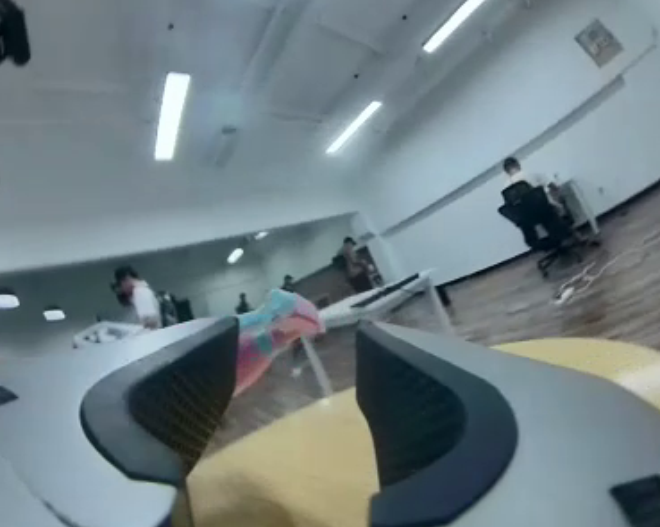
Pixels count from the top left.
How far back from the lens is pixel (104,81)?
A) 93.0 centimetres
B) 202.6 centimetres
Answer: B) 202.6 centimetres
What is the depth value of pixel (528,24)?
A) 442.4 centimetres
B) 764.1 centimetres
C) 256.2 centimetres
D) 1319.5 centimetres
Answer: C) 256.2 centimetres
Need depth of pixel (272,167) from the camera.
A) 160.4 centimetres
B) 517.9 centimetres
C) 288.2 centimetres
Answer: B) 517.9 centimetres
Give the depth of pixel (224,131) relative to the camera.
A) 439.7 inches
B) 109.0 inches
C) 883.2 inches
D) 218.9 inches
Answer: B) 109.0 inches
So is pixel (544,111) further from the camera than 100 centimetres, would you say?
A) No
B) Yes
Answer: B) Yes
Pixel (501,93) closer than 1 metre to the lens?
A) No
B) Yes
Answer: A) No
